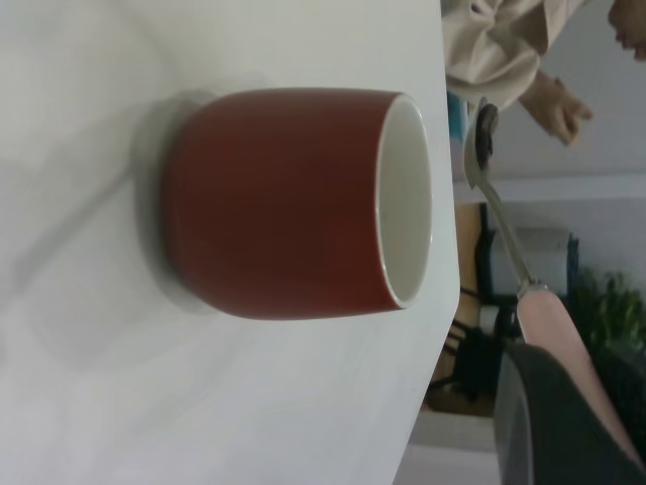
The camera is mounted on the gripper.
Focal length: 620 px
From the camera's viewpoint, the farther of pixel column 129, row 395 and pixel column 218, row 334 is pixel column 218, row 334.
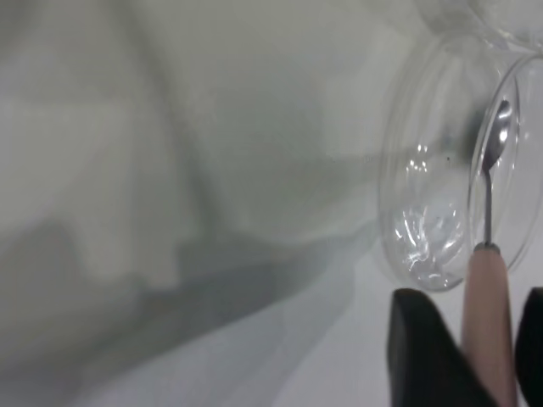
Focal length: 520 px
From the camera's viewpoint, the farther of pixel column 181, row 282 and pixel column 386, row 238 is pixel column 386, row 238.
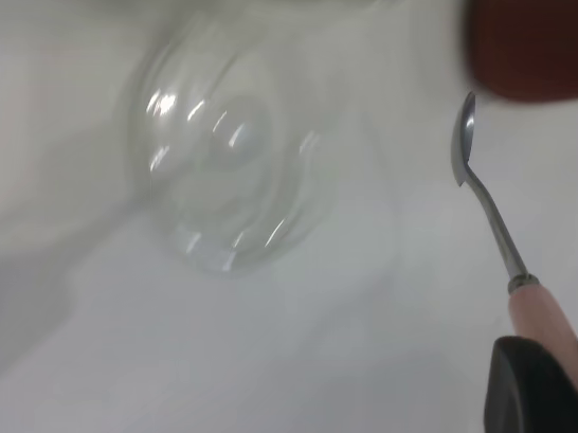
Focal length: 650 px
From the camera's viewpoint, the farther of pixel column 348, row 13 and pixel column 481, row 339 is pixel column 481, row 339.
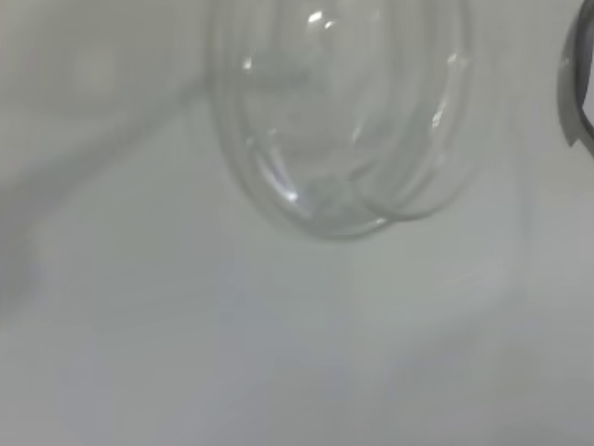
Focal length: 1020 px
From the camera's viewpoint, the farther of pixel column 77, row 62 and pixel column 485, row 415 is pixel column 485, row 415.
